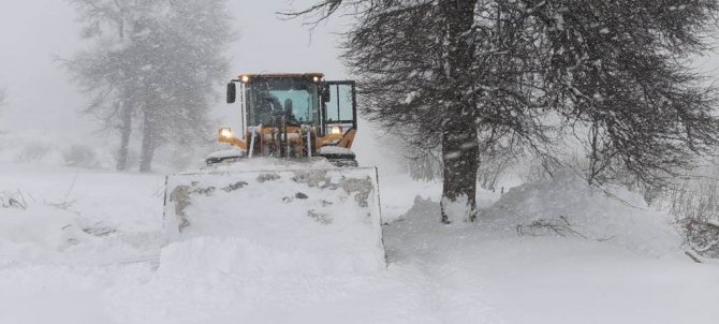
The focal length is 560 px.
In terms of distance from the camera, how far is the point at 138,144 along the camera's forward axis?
1567 inches

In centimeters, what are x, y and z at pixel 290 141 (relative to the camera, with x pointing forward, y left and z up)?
(852, 105, 32)

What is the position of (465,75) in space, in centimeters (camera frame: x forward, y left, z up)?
(670, -126, 103)

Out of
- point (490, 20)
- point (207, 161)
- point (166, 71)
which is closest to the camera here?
point (490, 20)

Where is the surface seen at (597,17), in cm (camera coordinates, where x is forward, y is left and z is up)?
(634, -267, 162)

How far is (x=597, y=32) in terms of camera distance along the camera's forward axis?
6.32m

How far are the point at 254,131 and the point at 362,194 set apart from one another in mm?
2928

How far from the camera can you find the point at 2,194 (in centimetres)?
909

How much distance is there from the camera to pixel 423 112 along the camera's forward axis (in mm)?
7316

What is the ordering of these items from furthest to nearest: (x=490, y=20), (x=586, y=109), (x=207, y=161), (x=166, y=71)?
(x=166, y=71) → (x=207, y=161) → (x=490, y=20) → (x=586, y=109)

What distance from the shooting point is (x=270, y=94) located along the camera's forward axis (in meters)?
9.16

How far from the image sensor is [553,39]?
6.45m

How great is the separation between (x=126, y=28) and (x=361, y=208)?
24.7 metres

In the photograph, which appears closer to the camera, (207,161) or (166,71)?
(207,161)

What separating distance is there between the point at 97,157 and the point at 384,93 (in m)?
34.0

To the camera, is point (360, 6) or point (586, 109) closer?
point (586, 109)

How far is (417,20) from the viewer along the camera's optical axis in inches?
288

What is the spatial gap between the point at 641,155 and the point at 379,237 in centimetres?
329

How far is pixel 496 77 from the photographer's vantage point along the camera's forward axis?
6734 millimetres

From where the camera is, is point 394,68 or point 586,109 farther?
point 394,68

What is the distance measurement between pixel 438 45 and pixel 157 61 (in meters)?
20.3

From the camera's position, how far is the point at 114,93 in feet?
87.0

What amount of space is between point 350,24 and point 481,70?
8.72ft
